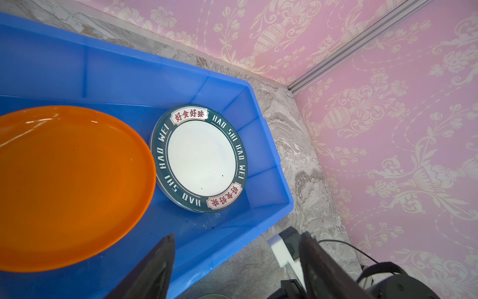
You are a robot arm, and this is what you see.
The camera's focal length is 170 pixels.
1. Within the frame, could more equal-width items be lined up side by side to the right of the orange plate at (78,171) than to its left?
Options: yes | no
yes
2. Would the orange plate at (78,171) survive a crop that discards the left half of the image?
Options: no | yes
no
